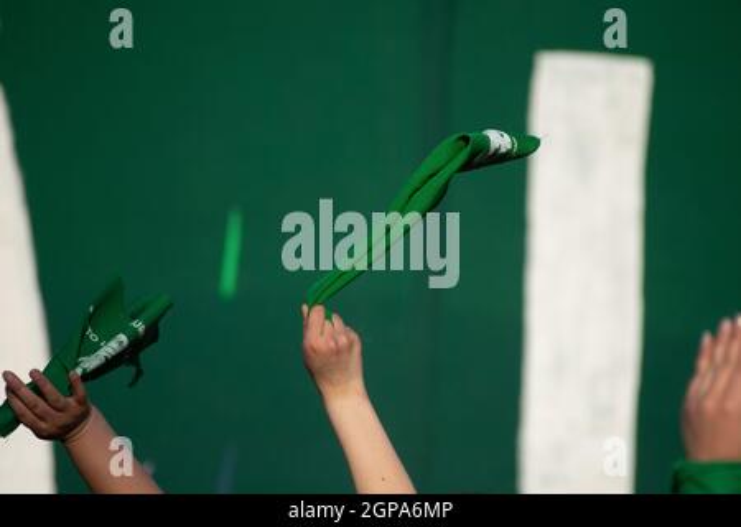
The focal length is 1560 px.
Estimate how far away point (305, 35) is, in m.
2.537
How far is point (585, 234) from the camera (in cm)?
257.0
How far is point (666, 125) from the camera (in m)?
2.597
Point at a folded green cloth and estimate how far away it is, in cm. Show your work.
Location: (427, 195)
Opposite edges: (307, 300), (503, 132)
Size in the image = √((503 − 307)² + (300 − 132)²) = 258 px
Actual size ≈ 33.0 cm
Distance from the camera = focal length × actual size / size in the image = 1560 × 33.0 / 258 = 199.5 cm
